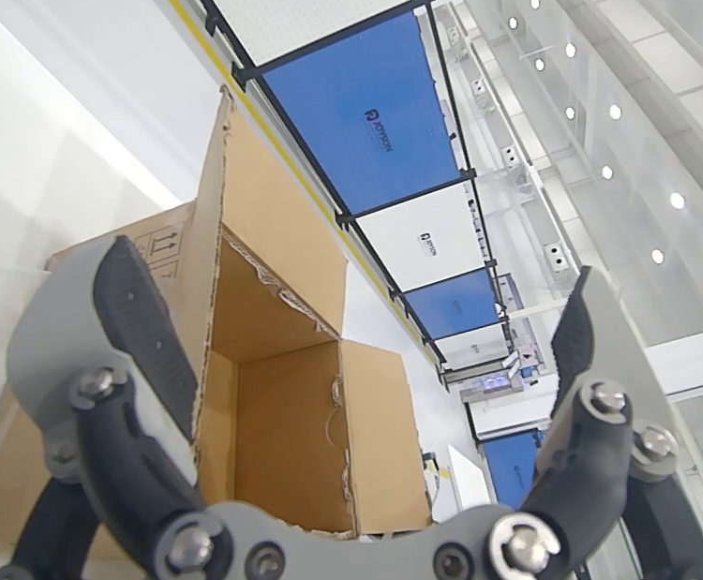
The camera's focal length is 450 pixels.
For this image, determine the depth of the box seen at column 303, row 412. Answer in feet.

About 1.9 feet.

Estimate depth: pixel column 164, row 100. Answer in feet.

About 5.6 feet.

Tell me how far into the scene pixel column 459, row 234 sits, measured from the camera. Answer in feet.

About 12.4 feet.

